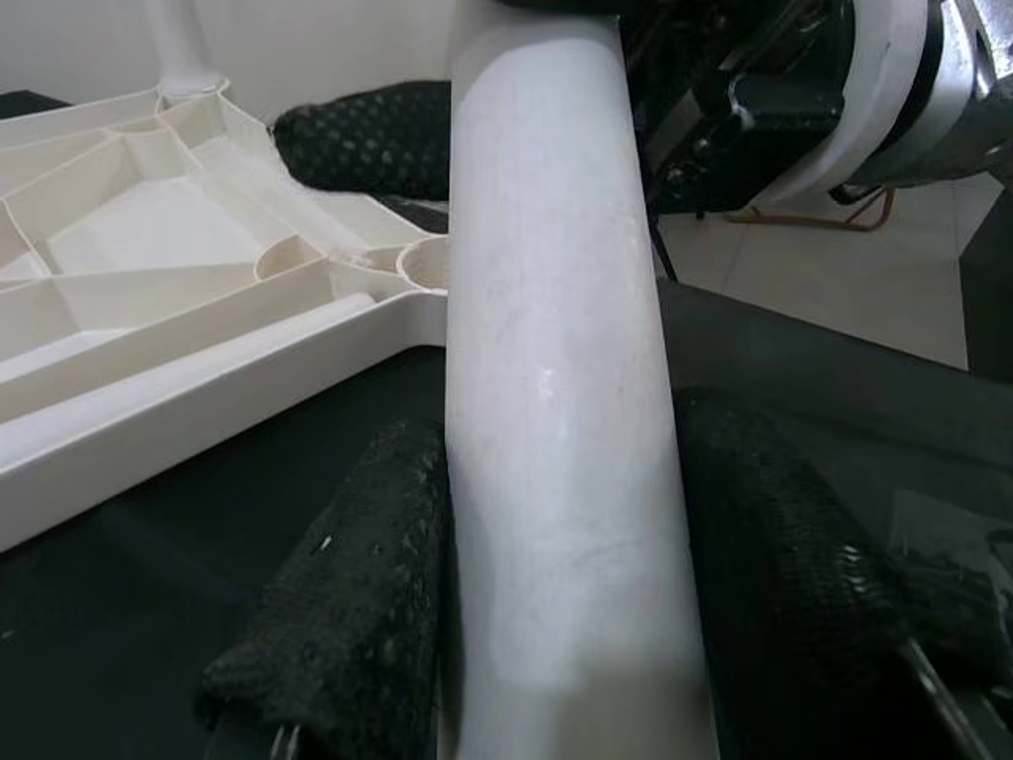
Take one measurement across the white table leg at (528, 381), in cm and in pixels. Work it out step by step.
Physical size ≈ 3.2 cm
Opposite edges: (446, 385), (669, 376)
Apparent size = √((669 − 446)² + (385 − 376)²) = 223 px
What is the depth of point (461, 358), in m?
0.092
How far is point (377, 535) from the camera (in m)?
0.065
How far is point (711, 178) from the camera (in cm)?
12.8
